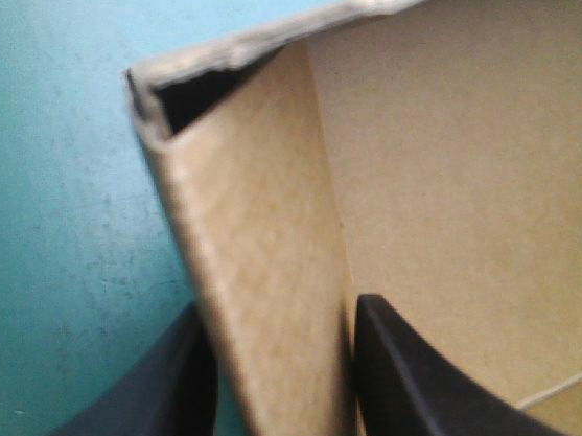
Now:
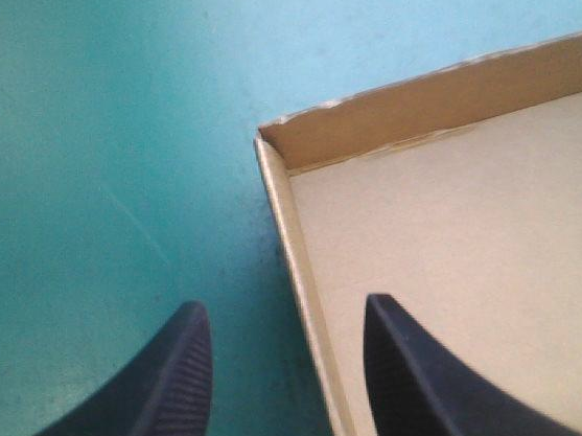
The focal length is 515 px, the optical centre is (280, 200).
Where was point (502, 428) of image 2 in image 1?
on the gripper
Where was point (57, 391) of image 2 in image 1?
out of view
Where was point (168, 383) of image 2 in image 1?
on the gripper
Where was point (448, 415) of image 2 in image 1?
on the gripper
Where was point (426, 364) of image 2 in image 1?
on the gripper
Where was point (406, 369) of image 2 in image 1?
on the gripper
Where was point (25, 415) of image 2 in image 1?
out of view
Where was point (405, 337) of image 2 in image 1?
on the gripper
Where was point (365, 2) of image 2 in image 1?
out of view
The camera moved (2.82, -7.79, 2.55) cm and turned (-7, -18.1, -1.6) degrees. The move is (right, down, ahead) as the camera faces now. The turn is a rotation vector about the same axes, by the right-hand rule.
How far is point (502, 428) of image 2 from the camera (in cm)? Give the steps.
Match in image 1: it moves with the camera, so can't triangulate
Estimated depth: about 6.7 cm
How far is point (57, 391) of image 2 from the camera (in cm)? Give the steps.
Match in image 1: out of view, so can't triangulate
Estimated depth: about 30.1 cm
